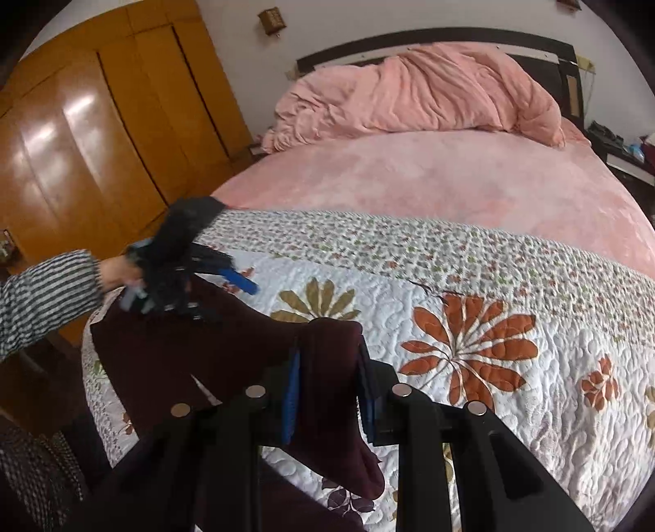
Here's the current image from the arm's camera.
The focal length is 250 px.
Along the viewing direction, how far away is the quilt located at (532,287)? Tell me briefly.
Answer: The estimated depth of the quilt located at (532,287) from the camera is 0.256 m.
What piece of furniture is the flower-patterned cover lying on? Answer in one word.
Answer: Bed
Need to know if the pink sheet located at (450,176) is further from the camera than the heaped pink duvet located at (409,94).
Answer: no
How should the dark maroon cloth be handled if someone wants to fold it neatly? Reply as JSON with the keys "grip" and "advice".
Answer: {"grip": "pinch the cloth near its corners or edges", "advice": "lift it gently, spread it flat to smooth out the creases, then bring the edges together"}
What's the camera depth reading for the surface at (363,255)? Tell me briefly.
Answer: In camera coordinates, the surface at (363,255) has a depth of 0.416 m.
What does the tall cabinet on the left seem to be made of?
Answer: It seems to be made of polished, varnished wood.
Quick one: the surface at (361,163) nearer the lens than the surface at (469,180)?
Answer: no
